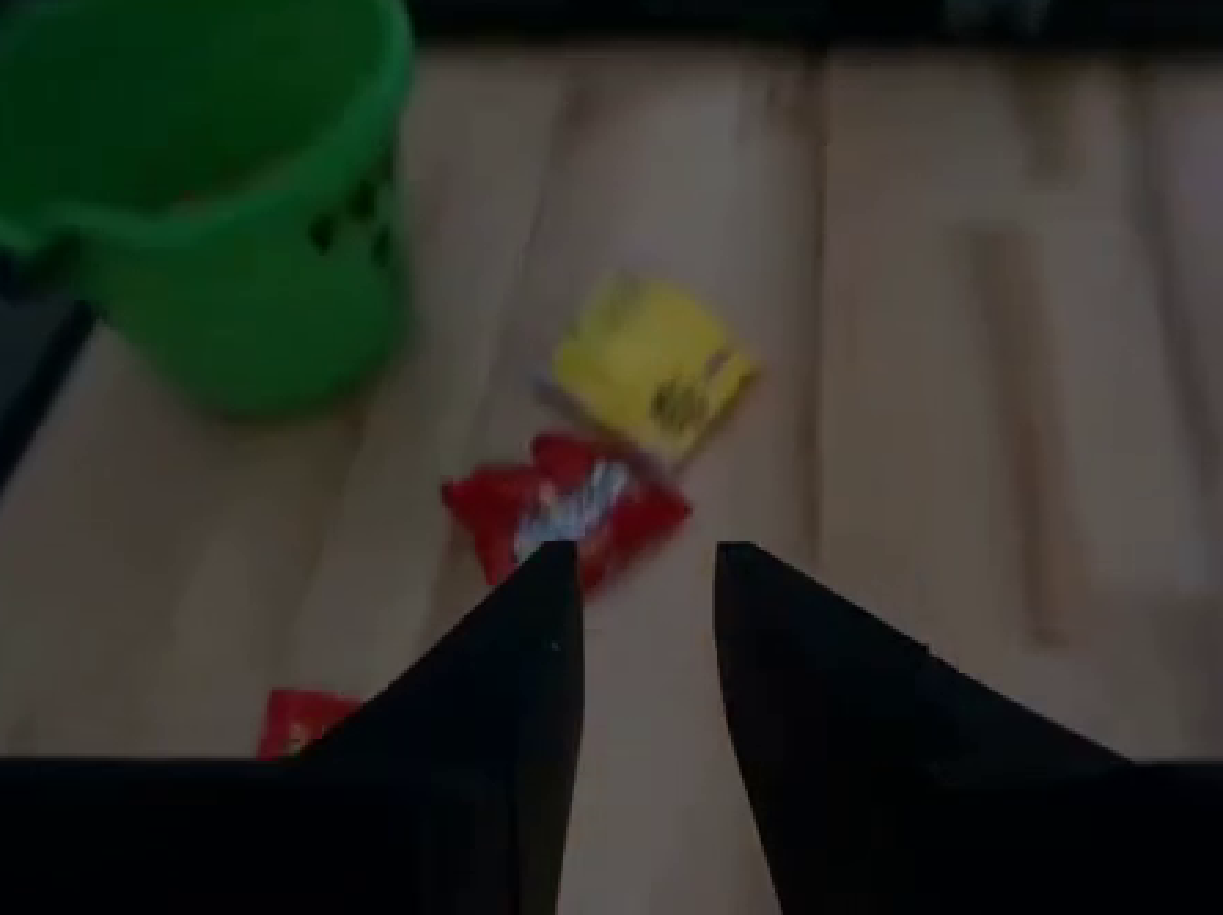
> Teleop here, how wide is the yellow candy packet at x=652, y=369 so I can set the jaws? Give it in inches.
From the image, the width of the yellow candy packet at x=652, y=369 is estimated at 2.8 inches.
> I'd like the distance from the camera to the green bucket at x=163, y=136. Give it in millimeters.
Measured from the camera, the green bucket at x=163, y=136 is 371 millimeters away.
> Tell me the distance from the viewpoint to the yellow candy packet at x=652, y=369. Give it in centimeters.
The distance between the lens and the yellow candy packet at x=652, y=369 is 35.8 centimeters.
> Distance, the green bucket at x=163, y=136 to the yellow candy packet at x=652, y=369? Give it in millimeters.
Measured in 3D, the distance from the green bucket at x=163, y=136 to the yellow candy packet at x=652, y=369 is 225 millimeters.
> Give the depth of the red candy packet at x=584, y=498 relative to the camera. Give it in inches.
Measured from the camera, the red candy packet at x=584, y=498 is 12.8 inches away.
